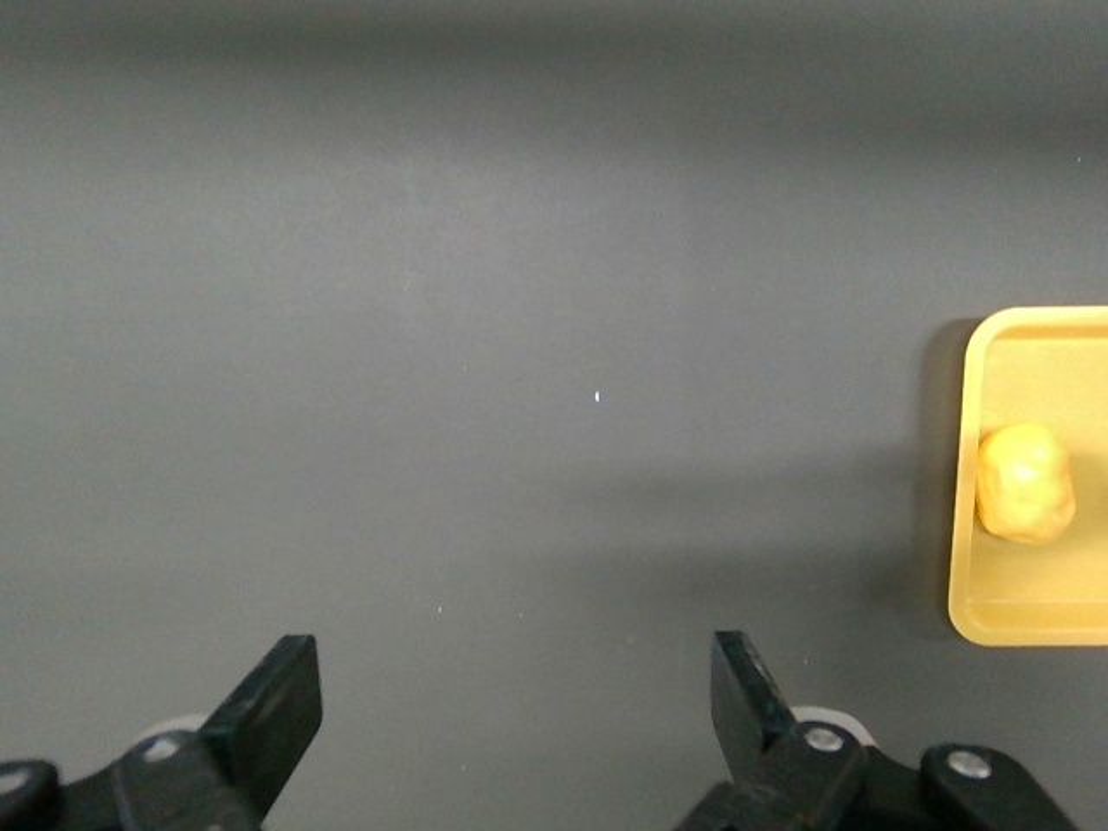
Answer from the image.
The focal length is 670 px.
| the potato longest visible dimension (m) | 0.089 |
